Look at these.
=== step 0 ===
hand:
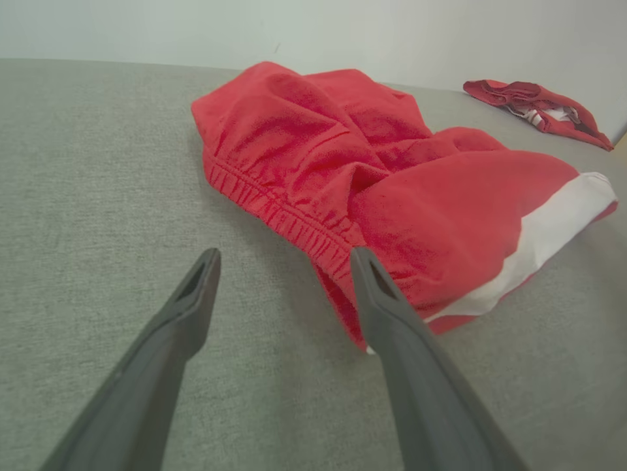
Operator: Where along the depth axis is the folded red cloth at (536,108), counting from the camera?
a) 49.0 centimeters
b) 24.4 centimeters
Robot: a
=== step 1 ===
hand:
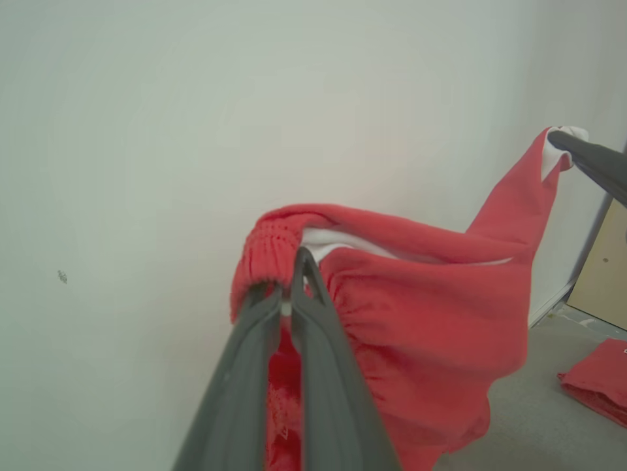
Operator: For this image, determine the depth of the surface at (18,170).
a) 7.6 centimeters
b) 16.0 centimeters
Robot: b
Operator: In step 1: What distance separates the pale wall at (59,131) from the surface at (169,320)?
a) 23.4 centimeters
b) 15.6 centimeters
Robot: b
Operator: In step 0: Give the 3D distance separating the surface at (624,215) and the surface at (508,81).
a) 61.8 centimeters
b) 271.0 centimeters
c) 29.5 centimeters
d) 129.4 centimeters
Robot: a
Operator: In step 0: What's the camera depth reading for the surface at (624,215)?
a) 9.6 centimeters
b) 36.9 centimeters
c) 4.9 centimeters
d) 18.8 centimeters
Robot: b
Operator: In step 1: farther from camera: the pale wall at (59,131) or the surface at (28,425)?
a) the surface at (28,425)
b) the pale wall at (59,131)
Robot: a
